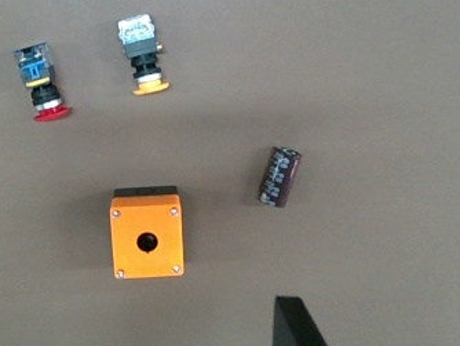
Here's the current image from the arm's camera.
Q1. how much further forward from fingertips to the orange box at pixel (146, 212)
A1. 374 millimetres.

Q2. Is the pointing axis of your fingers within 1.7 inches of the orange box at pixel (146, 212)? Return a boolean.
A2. False

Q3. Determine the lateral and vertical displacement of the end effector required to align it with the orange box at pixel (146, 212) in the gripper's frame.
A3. Right by 3 millimetres; down by 84 millimetres.

